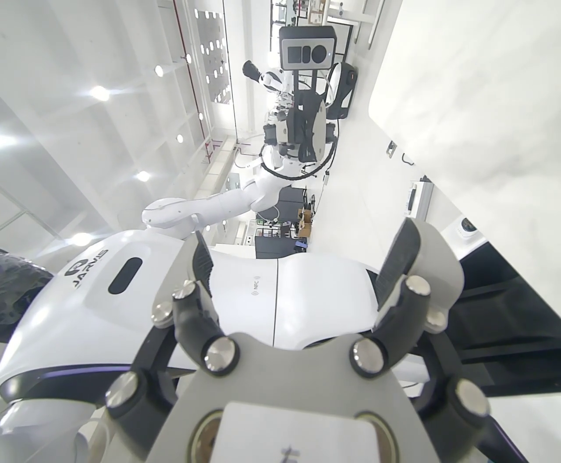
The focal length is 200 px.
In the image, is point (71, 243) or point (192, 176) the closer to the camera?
point (71, 243)

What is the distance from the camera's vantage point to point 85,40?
347.4 centimetres

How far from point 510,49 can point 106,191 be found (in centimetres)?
583.6

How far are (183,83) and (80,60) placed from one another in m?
2.724

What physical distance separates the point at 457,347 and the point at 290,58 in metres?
0.761

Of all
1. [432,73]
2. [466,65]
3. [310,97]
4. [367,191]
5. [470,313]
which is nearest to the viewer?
[310,97]

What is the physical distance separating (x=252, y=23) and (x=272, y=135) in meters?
7.351

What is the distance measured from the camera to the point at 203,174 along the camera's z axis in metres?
7.014

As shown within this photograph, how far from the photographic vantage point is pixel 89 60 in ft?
11.742

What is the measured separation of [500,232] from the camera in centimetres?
23.3

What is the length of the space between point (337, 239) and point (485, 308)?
2419mm

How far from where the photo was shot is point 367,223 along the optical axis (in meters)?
2.006

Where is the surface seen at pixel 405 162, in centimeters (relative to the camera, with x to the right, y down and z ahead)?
(81.2, -40.3, 146.6)

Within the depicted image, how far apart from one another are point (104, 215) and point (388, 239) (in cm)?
553.7

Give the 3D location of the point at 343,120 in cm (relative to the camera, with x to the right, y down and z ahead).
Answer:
(72.7, -152.0, 307.8)

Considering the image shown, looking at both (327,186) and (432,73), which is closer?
(432,73)

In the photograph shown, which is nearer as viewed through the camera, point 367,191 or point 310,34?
point 310,34

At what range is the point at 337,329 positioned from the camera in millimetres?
337

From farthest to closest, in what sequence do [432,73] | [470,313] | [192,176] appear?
[192,176] → [470,313] → [432,73]

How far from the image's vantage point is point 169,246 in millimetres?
417

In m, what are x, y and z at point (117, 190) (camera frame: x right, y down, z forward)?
(-4.036, -0.590, 4.375)

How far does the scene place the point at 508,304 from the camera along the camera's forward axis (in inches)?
19.60

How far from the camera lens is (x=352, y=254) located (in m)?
2.349
